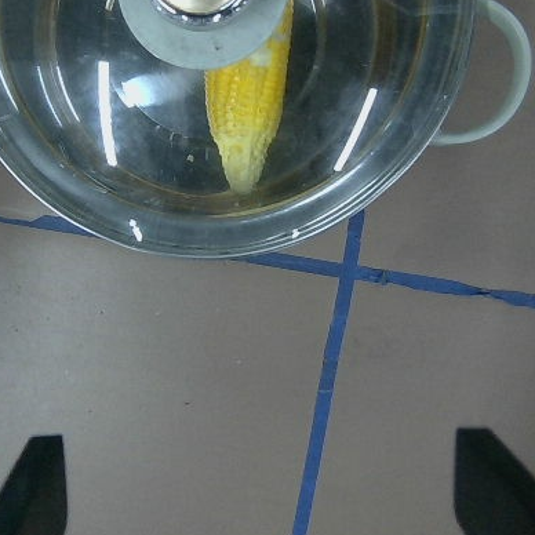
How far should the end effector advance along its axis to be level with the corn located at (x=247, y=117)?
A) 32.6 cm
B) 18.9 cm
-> B
